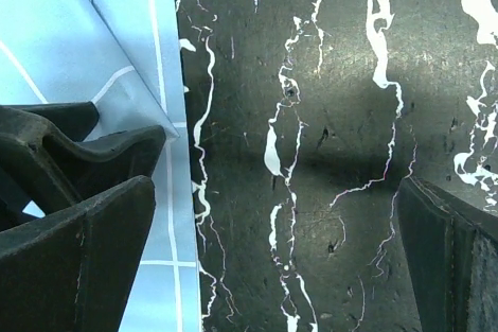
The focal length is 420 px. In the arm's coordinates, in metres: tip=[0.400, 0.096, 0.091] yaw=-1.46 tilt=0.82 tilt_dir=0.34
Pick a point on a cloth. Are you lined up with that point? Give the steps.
Cloth: at (67, 19)
Going straight down, the gripper lands at: (311, 157)
Gap right in the picture ≈ -0.140 m
Gap up in the picture ≈ 0.075 m
Picture right, in the arm's axes = (cos(yaw), sin(yaw)) = (cos(-1.46), sin(-1.46)) = (0.111, -0.994)
Picture up, in the arm's axes = (-sin(yaw), cos(yaw)) = (0.994, 0.111)
Move = gap right × picture right + gap up × picture up = -0.140 × (0.111, -0.994) + 0.075 × (0.994, 0.111) = (0.059, 0.147) m
Goal = tip + move = (0.400, 0.096) + (0.059, 0.147) = (0.459, 0.243) m
Length of the move = √(0.059² + 0.147²) = 0.158 m
Lined up (within 0.02 m)? 0.158 ≥ 0.02, so no
